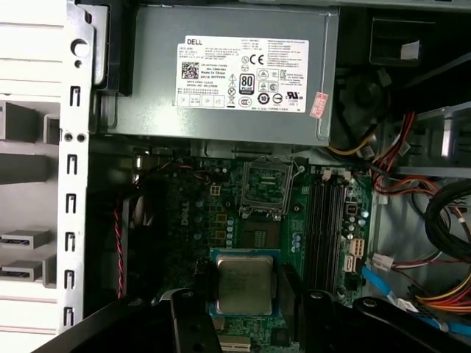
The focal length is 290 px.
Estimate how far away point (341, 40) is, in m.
0.212
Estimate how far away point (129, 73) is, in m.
0.172
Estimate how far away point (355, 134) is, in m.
0.323
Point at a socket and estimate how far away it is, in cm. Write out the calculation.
Position in the image: (265, 186)
Opposite edges: (242, 184), (290, 191)
Span in the image = sqrt((290 - 242)^2 + (191 - 184)^2) = 49 px
Actual span: about 5.0 cm
Distance = focal length * actual span / span in the image = 290 * 5.0 / 49 = 29.6 cm
